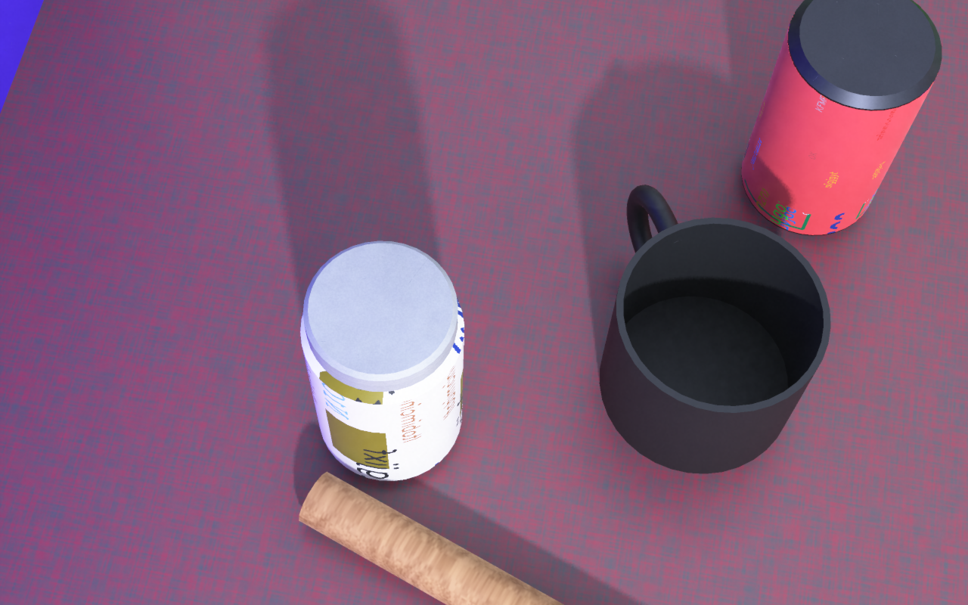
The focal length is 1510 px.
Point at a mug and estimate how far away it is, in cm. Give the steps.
Pixel: (708, 338)
Edges: (694, 473), (736, 220)
Span in the image = sqrt((736 - 694)^2 + (473 - 220)^2) = 256 px
Physical span ≈ 11.6 cm
Depth = focal length * physical span / span in the image = 1510 * 11.6 / 256 = 68.4 cm
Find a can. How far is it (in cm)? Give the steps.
Pixel: (838, 110)
Edges: (767, 87), (905, 134)
Span in the image = sqrt((905 - 767)^2 + (134 - 87)^2) = 146 px
Physical span ≈ 6.4 cm
Depth = focal length * physical span / span in the image = 1510 * 6.4 / 146 = 66.2 cm
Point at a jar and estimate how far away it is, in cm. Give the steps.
Pixel: (385, 358)
Edges: (305, 361), (463, 361)
Span in the image = 463 - 305 = 158 px
Physical span ≈ 6.2 cm
Depth = focal length * physical span / span in the image = 1510 * 6.2 / 158 = 59.3 cm
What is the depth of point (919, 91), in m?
0.636
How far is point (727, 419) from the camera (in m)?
0.624
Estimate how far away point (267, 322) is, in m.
0.714
